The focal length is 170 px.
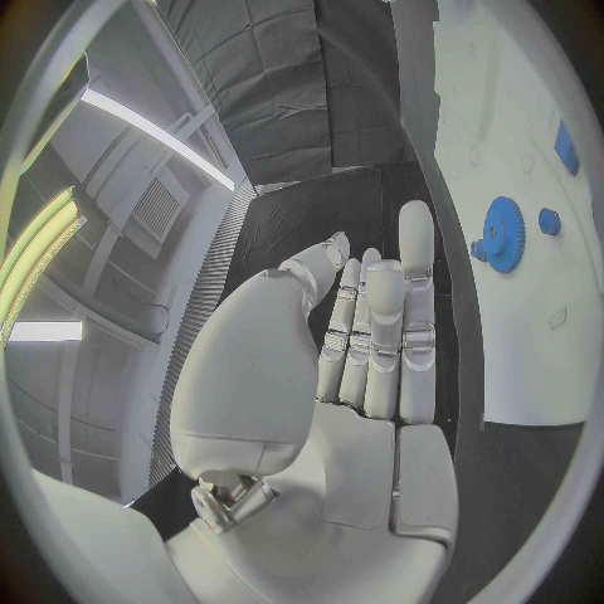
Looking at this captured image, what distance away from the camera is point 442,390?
0.49 m

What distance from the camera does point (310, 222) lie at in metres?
0.99

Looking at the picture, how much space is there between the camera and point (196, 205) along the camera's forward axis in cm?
182.3

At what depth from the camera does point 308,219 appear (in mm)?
1004

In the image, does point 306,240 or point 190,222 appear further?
point 190,222

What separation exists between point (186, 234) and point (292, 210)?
1393 mm

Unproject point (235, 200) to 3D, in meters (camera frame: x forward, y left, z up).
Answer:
(1.593, 0.722, 0.869)

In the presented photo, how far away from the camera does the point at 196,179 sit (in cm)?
179.1

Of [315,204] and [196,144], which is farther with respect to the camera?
[196,144]

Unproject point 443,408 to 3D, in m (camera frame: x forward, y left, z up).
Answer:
(0.467, -0.518, -0.312)

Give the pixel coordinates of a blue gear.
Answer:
(503, 234)

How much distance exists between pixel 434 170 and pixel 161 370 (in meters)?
1.80

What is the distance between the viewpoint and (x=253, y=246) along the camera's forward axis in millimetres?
1133

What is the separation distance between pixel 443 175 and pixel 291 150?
110.2 cm

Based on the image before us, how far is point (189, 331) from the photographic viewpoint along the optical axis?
3.651 feet

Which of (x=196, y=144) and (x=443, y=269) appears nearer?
(x=443, y=269)

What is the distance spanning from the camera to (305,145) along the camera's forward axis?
38.18 inches

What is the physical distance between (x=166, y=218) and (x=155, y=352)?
45.72 inches
